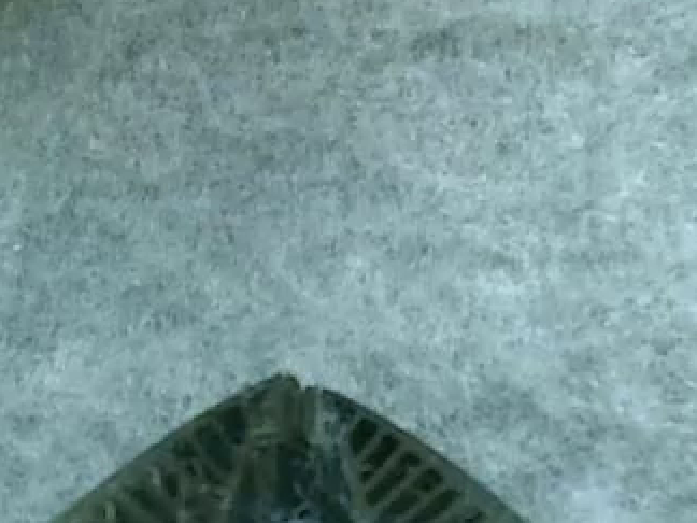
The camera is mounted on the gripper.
Euclidean distance the surface at [442, 511] to the surface at [214, 304]: 67 mm
the surface at [267, 446] z distance from camera: 116 mm
distance the surface at [267, 446] to the surface at [7, 220]: 78 mm
direct distance the surface at [569, 156]–the surface at [663, 427]: 45 mm
the surface at [214, 304] or the surface at [442, 511] nearer camera: the surface at [442, 511]
the surface at [517, 358] depth: 150 mm
the surface at [663, 427] camera range: 144 mm
